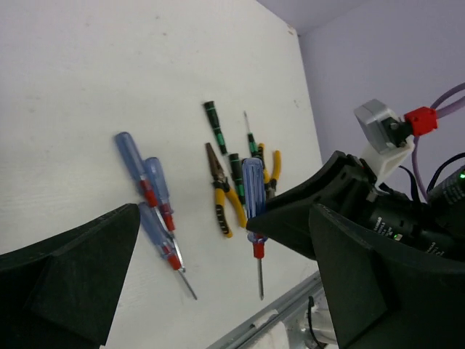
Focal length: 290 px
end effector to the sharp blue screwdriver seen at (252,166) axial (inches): 4
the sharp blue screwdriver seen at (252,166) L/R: right
